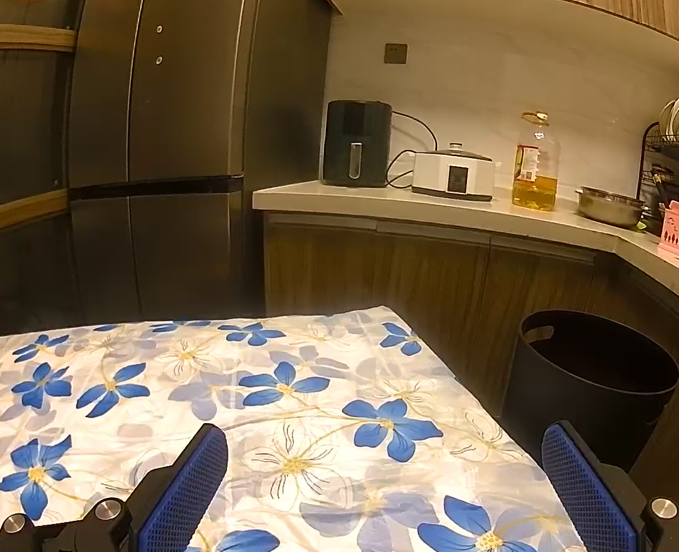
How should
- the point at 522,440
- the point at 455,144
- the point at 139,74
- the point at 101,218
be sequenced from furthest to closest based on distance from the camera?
the point at 455,144 → the point at 101,218 → the point at 139,74 → the point at 522,440

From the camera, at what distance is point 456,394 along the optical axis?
1.409 feet

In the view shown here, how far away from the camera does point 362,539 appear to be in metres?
0.230

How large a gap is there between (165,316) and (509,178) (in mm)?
1287

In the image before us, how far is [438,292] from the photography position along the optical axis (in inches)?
38.50

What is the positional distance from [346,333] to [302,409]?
226 millimetres

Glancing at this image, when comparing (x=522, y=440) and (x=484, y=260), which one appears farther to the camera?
(x=484, y=260)

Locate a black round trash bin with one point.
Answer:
[592,383]

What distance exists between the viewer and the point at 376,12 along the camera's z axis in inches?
50.10

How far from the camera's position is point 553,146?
108.5 cm

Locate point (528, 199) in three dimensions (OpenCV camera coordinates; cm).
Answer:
(61.2, -26.8, 114.4)

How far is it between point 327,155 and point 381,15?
2.188 feet

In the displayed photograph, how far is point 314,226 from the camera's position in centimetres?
101.6

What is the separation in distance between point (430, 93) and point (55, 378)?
1.433 metres

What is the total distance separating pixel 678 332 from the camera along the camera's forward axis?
50.0 centimetres

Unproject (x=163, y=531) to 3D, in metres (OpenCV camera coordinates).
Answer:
(-0.042, 0.055, 0.066)

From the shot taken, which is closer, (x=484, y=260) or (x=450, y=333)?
(x=484, y=260)

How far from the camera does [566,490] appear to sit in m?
0.079
